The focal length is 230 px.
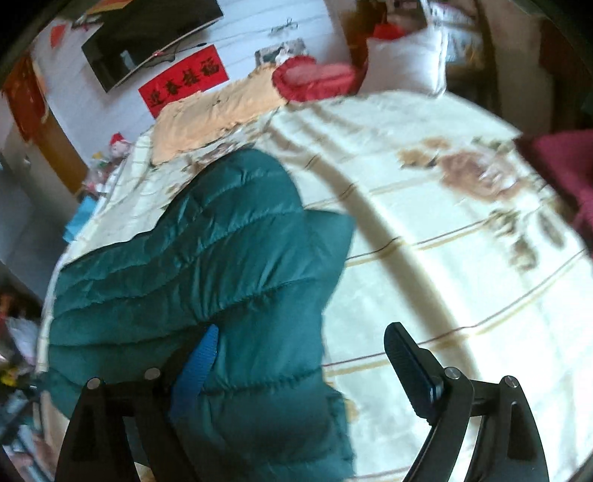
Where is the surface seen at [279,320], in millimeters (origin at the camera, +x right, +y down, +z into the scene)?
(-8, 38, 106)

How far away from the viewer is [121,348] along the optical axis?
13.2 cm

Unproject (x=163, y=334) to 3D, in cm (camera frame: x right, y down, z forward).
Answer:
(-9.3, 6.3, 13.2)

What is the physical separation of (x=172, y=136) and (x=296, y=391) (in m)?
1.10

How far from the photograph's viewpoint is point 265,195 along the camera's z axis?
15.7 cm

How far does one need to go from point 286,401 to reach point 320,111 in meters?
0.59

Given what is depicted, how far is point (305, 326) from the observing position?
0.350ft

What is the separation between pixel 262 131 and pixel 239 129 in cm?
35.0

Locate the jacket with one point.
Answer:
[222, 259]

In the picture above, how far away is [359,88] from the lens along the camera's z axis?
74.8 centimetres

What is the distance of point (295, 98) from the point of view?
0.79m

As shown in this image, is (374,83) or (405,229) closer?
(405,229)

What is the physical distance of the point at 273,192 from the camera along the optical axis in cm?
16.0

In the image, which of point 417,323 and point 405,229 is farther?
point 405,229

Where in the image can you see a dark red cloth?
(564, 173)

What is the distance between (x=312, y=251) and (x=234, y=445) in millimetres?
118

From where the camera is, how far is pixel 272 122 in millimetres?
536

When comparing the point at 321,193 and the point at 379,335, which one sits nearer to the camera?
the point at 379,335

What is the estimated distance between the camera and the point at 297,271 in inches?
4.86
